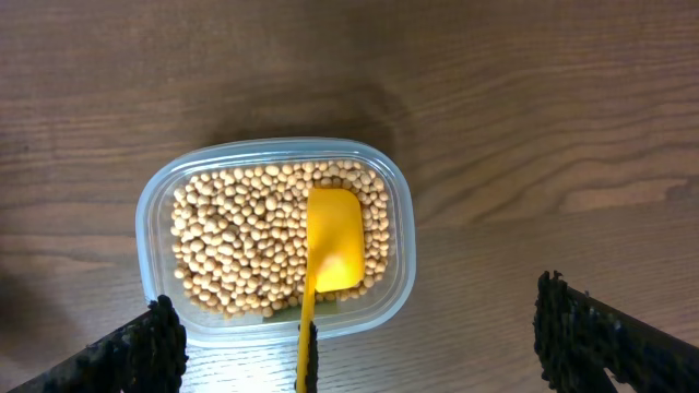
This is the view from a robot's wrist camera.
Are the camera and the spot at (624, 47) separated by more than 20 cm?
yes
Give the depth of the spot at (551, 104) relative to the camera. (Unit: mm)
301 mm, roughly.
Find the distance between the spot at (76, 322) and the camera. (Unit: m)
The spot at (76, 322) sits about 0.271 m away.
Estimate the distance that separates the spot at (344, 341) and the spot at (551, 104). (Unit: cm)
26.7 cm
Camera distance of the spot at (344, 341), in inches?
Approximately 11.7 in.
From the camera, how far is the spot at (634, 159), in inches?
It's about 12.3 in away.
